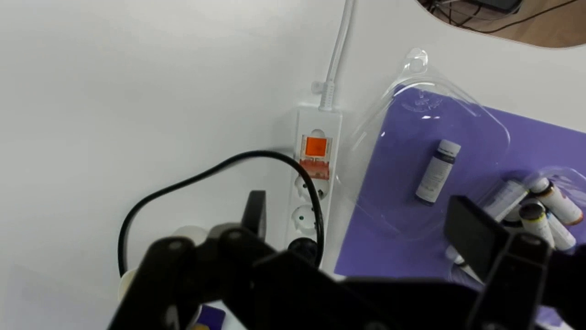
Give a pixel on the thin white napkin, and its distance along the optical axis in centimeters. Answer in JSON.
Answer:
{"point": null, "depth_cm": null}
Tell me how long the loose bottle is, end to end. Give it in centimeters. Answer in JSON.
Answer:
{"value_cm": 7.6}
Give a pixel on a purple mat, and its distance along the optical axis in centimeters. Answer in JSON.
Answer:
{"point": [389, 256], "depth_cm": 44.9}
